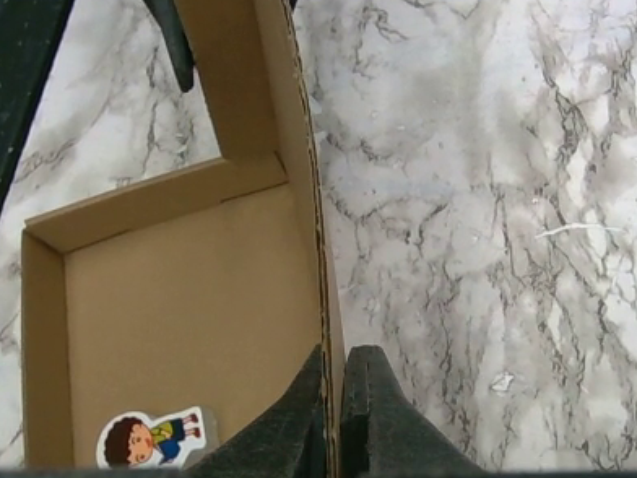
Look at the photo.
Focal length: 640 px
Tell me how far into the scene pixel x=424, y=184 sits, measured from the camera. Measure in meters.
About 0.322 meters.
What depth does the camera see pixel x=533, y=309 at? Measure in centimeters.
About 28.2 centimeters.
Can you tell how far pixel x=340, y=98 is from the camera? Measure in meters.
About 0.355 meters.
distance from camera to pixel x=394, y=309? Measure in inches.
About 11.7 inches.
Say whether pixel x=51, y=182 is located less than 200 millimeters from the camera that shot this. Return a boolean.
False
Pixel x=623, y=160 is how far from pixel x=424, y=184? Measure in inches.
About 3.9 inches.
